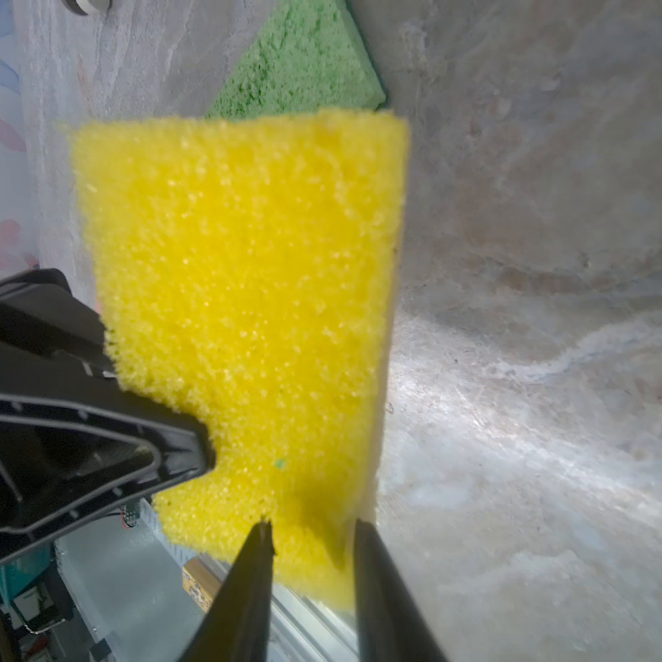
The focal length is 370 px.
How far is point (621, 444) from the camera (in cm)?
14.3
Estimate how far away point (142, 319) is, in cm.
9.5
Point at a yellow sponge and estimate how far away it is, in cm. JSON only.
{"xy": [246, 219], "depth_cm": 7.8}
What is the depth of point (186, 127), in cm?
7.6
